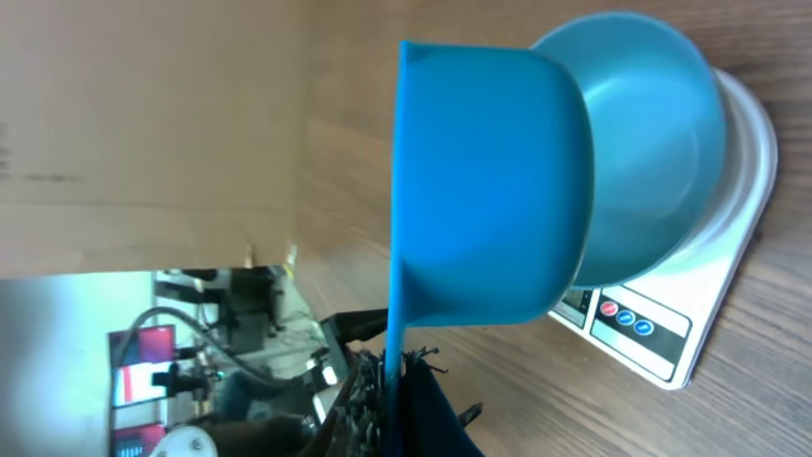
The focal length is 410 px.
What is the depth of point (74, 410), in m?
3.23
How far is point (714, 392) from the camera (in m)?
0.28
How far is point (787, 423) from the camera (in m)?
0.25
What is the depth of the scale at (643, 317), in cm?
27.7
